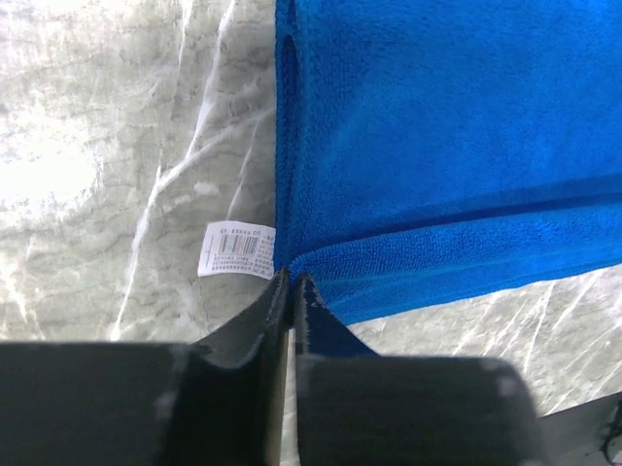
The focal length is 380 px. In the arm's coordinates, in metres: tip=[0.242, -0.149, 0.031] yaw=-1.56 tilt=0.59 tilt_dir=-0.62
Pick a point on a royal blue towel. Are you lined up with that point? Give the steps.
Royal blue towel: pixel (450, 128)
Going straight down, the gripper lands at: (281, 261)
Error right in the image ≈ 0.078 m
Error up in the image ≈ 0.052 m
Image right, in the arm's axes = (cos(yaw), sin(yaw)) = (cos(-1.56), sin(-1.56)) = (0.011, -1.000)
Image up, in the arm's axes = (-sin(yaw), cos(yaw)) = (1.000, 0.011)
Move = error right × image right + error up × image up = 0.078 × (0.011, -1.000) + 0.052 × (1.000, 0.011) = (0.053, -0.077) m
Goal = tip + move = (0.242, -0.149) + (0.053, -0.077) = (0.295, -0.226) m
Distance to move = √(0.053² + (-0.077)²) = 0.093 m
Lined up (within 0.02 m)? 0.093 ≥ 0.02, so no
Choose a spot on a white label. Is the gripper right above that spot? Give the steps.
White label: pixel (236, 247)
Going straight down, the gripper lands at: (281, 261)
Error right in the image ≈ -0.018 m
Error up in the image ≈ 0.007 m
Image right, in the arm's axes = (cos(yaw), sin(yaw)) = (cos(-1.56), sin(-1.56)) = (0.011, -1.000)
Image up, in the arm's axes = (-sin(yaw), cos(yaw)) = (1.000, 0.011)
Move = error right × image right + error up × image up = -0.018 × (0.011, -1.000) + 0.007 × (1.000, 0.011) = (0.007, 0.018) m
Goal = tip + move = (0.242, -0.149) + (0.007, 0.018) = (0.249, -0.131) m
Distance to move = √(0.007² + 0.018²) = 0.019 m
Lined up (within 0.02 m)? 0.019 < 0.02, so yes
